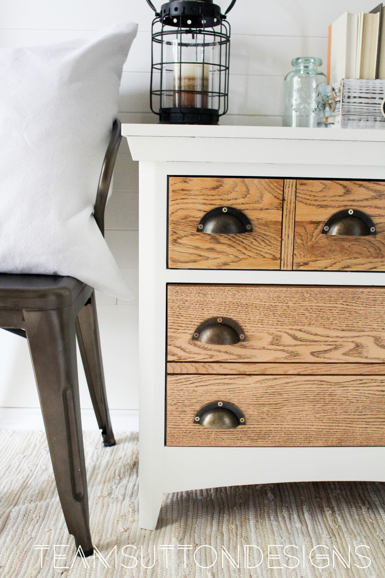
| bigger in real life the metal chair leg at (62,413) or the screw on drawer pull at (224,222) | the metal chair leg |
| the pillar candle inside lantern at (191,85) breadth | 6.1 centimeters |
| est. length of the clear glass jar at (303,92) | 13.5 centimeters |
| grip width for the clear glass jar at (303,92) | 6.8 centimeters |
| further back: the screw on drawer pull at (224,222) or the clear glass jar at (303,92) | the clear glass jar |
